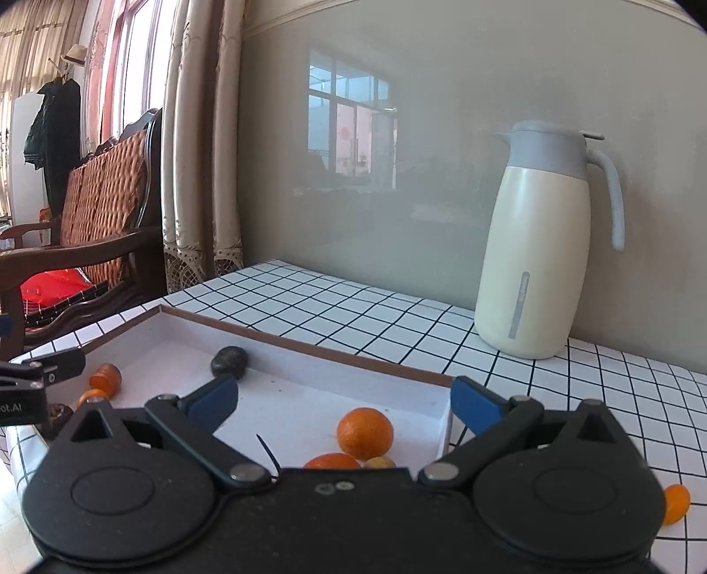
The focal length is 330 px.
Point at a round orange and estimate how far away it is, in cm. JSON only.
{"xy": [364, 433], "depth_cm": 20.8}
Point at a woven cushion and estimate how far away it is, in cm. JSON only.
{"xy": [111, 192], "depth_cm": 82.5}
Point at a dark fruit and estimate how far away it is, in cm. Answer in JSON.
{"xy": [232, 359], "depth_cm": 29.6}
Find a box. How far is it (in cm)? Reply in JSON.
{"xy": [295, 389], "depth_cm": 29.5}
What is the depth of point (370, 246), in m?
0.565
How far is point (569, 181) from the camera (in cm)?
27.6
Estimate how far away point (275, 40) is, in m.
0.538
